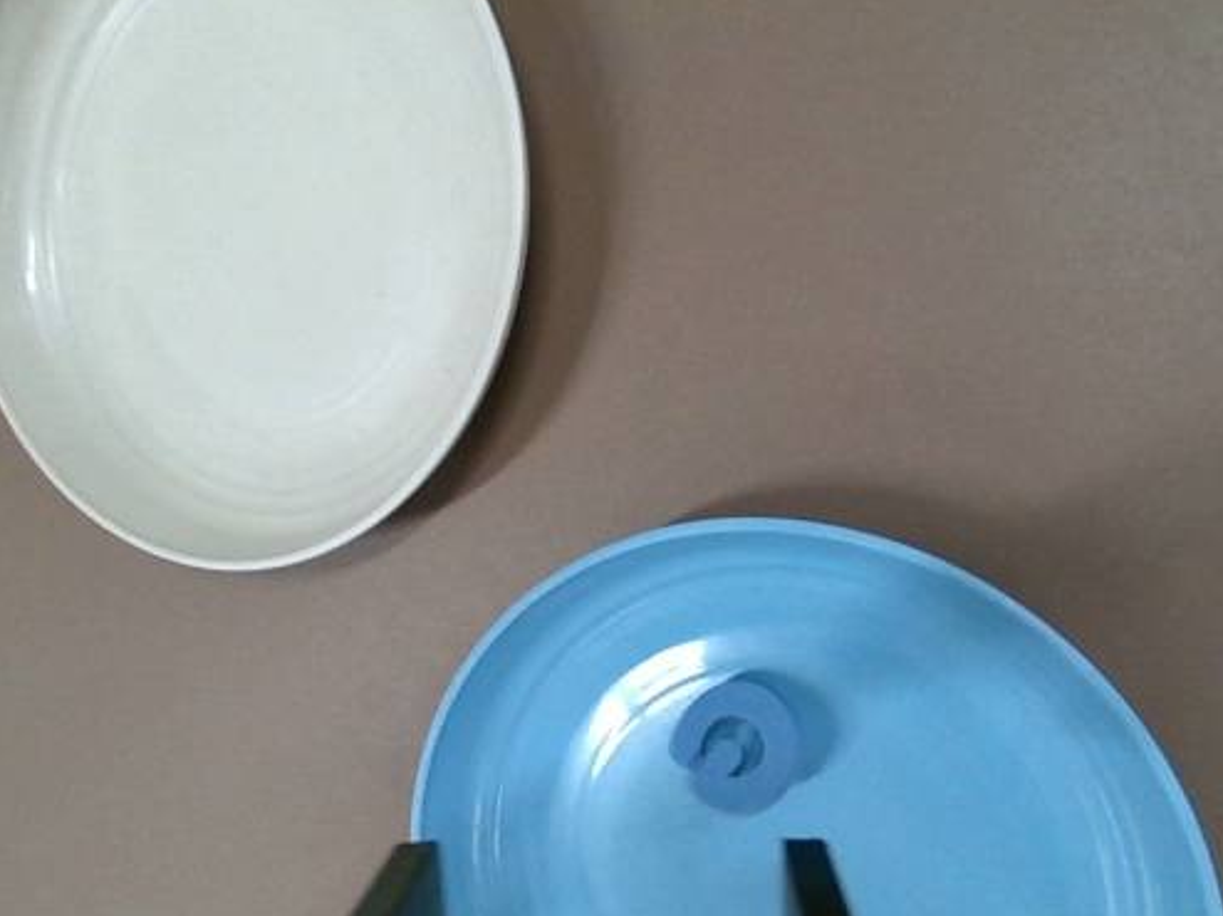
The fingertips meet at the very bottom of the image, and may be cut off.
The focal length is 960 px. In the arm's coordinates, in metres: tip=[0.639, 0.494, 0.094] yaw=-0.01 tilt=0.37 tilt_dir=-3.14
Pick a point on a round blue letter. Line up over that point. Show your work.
Round blue letter: at (746, 746)
Spot straight below the gripper: (753, 725)
Offset right in the image: about -0.002 m
Offset up in the image: about -0.006 m
Image right, in the arm's axes = (cos(yaw), sin(yaw)) = (cos(-0.01), sin(-0.01)) = (1.000, -0.010)
Image up, in the arm's axes = (-sin(yaw), cos(yaw)) = (0.010, 1.000)
Move = offset right * image right + offset up * image up = -0.002 * (1.000, -0.010) + (-0.006) * (0.010, 1.000) = (-0.002, -0.006) m
Target = tip + move = (0.639, 0.494) + (-0.002, -0.006) = (0.637, 0.488) m
Length of the move = sqrt((-0.002)^2 + (-0.006)^2) = 0.006 m
Lined up before moving (within 0.02 m)? 0.006 < 0.02, so yes
